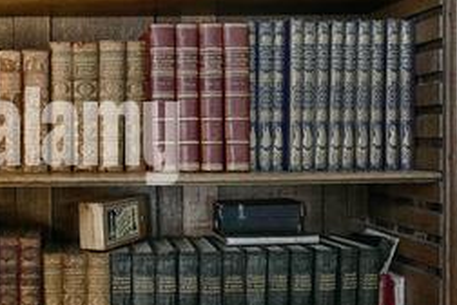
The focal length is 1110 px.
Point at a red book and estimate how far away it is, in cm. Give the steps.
Pixel: (236, 97)
Opposite edges: (234, 24), (238, 171)
Size in the image = √((238 - 234)² + (171 - 24)²) = 147 px
Physical size ≈ 22.1 cm
Distance from the camera = focal length · physical size / size in the image = 1110 · 22.1 / 147 = 166.9 cm
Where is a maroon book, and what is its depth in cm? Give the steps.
Pixel: (211, 97)
Opposite edges: (209, 24), (213, 171)
Size in the image = √((213 - 209)² + (171 - 24)²) = 147 px
Physical size ≈ 22.2 cm
Distance from the camera = focal length · physical size / size in the image = 1110 · 22.2 / 147 = 167.6 cm
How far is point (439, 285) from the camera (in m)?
1.65
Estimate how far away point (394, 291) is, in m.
1.74
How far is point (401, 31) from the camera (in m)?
1.67
